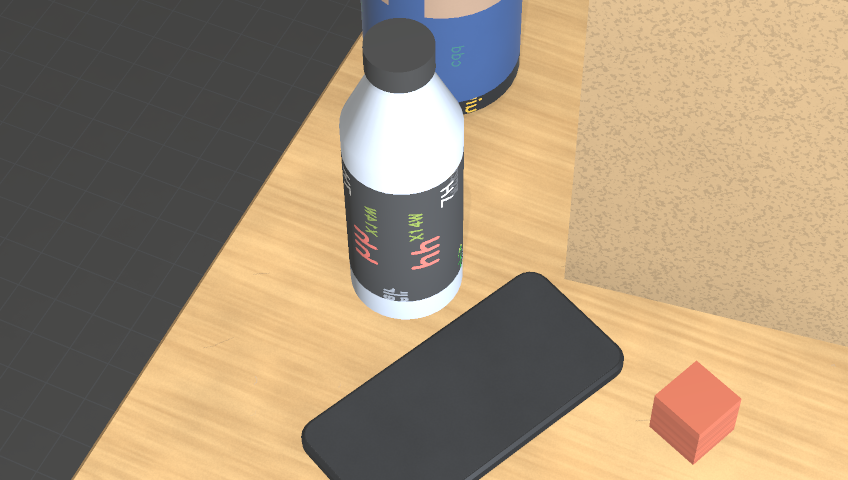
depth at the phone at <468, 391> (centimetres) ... 82.0
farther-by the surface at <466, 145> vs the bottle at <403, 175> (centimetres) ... 15.1
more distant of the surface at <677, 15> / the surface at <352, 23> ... surface at <352, 23>
